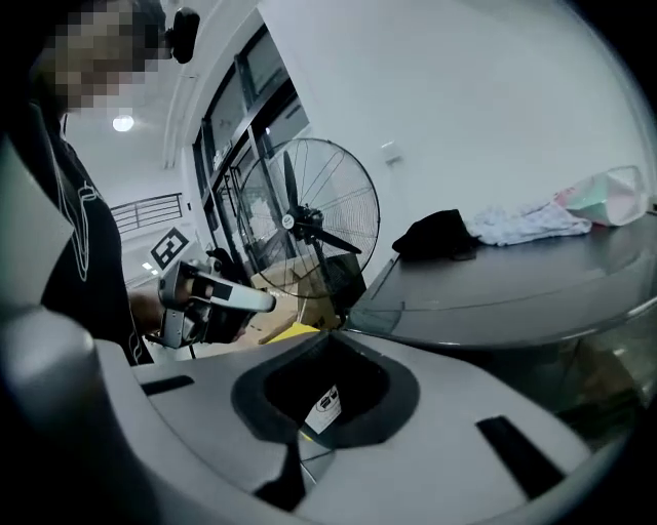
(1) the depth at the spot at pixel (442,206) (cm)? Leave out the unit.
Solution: 63.7
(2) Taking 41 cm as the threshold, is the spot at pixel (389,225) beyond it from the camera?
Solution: Yep
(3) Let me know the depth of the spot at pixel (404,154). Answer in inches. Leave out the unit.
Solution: 25.8
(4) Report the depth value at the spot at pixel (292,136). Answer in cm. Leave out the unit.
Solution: 148.0
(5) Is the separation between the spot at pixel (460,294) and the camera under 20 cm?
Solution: Yep
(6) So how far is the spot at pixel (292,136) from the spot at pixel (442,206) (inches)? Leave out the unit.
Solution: 68.1
